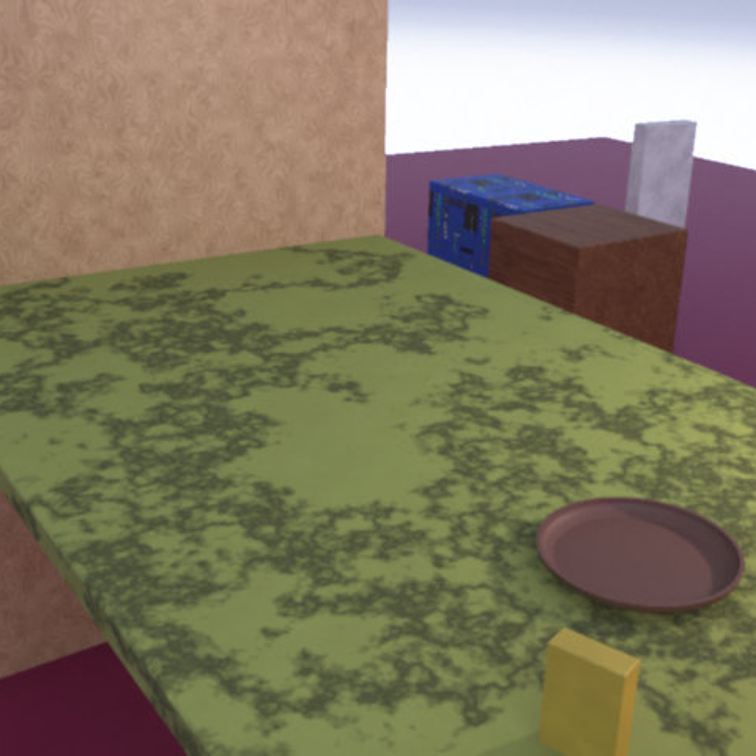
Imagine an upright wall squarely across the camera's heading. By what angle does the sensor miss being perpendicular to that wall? about 68°
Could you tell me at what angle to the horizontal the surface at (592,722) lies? about 90°
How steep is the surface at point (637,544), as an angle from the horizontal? about 0°
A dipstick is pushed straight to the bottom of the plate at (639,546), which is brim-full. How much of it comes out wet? about 1.2 centimeters
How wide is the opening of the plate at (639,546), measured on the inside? about 15.5 centimeters
